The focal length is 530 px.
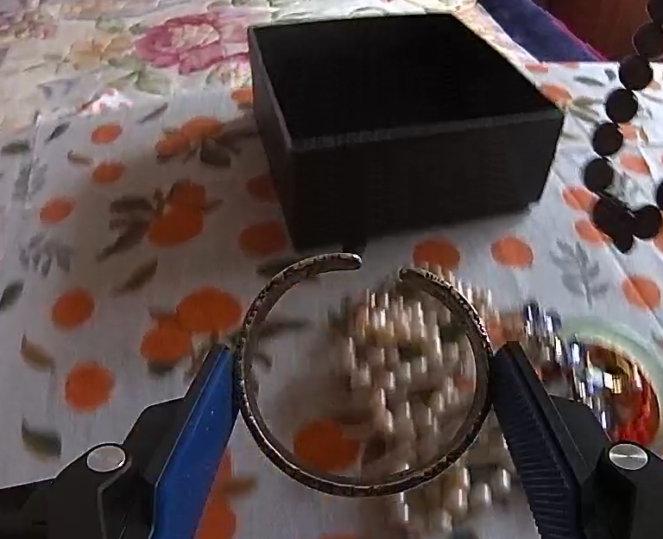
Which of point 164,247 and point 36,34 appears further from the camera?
point 36,34

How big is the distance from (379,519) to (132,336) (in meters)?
0.118

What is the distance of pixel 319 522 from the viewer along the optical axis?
15.6 cm

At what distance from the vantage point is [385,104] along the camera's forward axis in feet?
0.982

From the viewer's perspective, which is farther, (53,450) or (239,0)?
(239,0)

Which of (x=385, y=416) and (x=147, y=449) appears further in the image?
(x=385, y=416)

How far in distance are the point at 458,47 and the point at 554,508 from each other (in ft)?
0.912

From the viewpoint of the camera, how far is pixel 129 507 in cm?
7.0

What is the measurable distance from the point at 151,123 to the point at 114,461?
0.274 metres

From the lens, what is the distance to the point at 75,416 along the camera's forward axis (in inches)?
7.02

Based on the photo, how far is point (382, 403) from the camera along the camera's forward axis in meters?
0.169

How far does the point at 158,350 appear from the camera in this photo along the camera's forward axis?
20.0cm

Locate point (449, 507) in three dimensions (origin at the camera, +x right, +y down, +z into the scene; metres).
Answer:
(0.035, 0.075, 0.151)

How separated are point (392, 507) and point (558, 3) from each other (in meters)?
2.010

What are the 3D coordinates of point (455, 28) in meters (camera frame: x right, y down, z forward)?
(0.073, -0.142, 0.287)

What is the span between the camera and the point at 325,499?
0.530ft

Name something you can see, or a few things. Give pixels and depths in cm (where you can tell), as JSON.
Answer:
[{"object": "bronze open bangle", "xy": [280, 453]}, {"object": "black open box", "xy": [413, 160], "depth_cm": 20.9}]

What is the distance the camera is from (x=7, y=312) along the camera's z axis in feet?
0.687
